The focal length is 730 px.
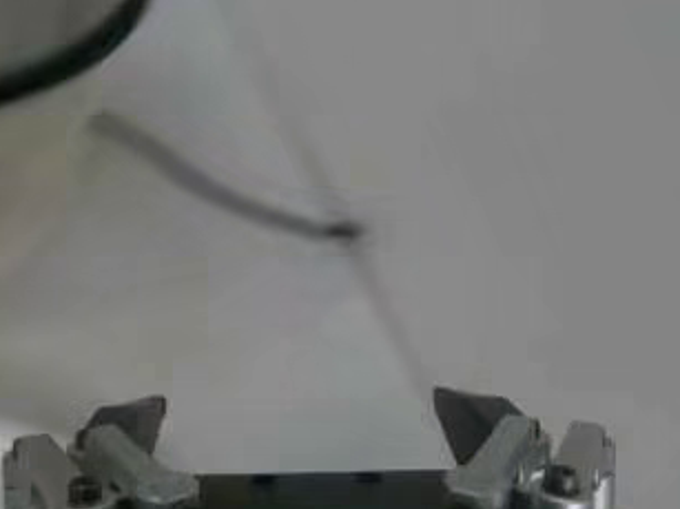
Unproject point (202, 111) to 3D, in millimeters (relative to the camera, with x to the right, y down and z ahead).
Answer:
(-92, -94, 478)

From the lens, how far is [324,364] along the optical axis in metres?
0.412

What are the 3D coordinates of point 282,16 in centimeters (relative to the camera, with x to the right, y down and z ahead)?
(-4.7, -18.9, 57.8)

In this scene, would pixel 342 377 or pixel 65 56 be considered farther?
pixel 342 377

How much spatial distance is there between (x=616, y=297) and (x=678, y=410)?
0.073 m

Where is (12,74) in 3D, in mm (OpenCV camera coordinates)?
(-107, -59, 229)

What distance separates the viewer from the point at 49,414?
0.321 meters

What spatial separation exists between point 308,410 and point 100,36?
22.4 cm

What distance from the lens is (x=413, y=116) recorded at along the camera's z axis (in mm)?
536

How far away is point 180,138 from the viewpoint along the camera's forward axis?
0.455 m

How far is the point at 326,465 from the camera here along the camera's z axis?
1.240ft

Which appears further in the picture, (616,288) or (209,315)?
(616,288)

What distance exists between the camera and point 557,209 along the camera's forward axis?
0.482 metres

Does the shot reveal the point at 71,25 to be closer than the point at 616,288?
Yes

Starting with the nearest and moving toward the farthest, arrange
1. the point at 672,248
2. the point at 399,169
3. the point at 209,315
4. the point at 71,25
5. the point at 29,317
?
the point at 71,25 → the point at 29,317 → the point at 209,315 → the point at 672,248 → the point at 399,169

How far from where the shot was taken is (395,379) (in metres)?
0.430

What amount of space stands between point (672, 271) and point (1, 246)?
38.3 cm

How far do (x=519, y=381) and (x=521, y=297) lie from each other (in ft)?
0.174

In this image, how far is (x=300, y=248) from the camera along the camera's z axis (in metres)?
0.452

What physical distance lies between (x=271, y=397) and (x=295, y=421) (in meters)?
0.018

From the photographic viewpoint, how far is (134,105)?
0.452 m

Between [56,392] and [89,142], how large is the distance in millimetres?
158

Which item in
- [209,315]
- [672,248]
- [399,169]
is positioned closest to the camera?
[209,315]
